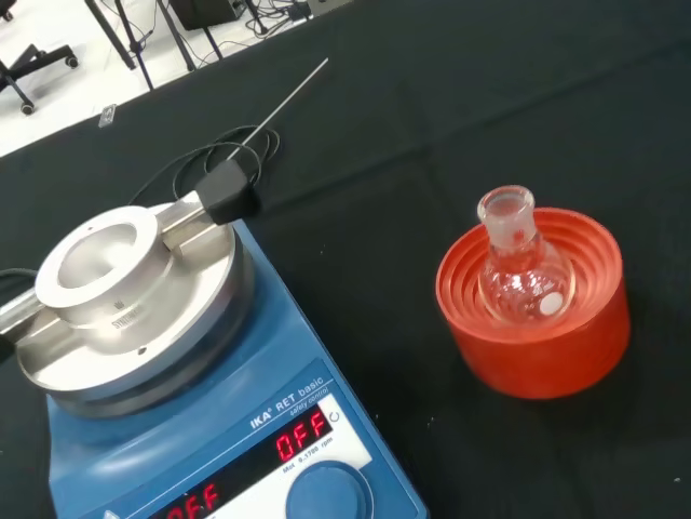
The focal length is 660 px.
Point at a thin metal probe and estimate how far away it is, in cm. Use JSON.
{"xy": [287, 98], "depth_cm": 66.9}
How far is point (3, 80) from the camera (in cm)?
326.4
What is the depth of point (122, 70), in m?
3.114
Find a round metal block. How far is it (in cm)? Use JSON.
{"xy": [120, 293], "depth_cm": 35.2}
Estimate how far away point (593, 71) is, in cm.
52.5
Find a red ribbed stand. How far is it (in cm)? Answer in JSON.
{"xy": [540, 346], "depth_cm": 31.3}
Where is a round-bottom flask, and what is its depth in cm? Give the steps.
Location: (524, 271)
Edge pixels: (524, 188), (528, 325)
Size in the image = sqrt((528 - 524)^2 + (325 - 188)^2) = 137 px
Actual size: about 7.0 cm
Depth = focal length * actual size / size in the image = 660 * 7.0 / 137 = 33.7 cm
